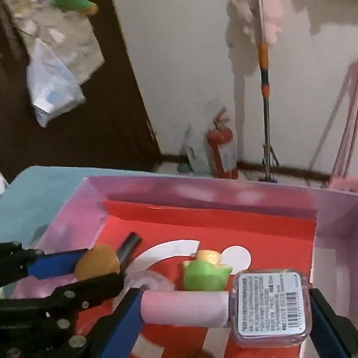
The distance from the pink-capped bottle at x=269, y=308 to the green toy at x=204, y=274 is 5 in.
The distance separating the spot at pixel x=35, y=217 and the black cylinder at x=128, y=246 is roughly 9 in.
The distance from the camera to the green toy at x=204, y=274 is 8 in.
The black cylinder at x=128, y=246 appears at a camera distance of 10 in.
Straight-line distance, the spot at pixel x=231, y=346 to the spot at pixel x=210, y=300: 5 in.
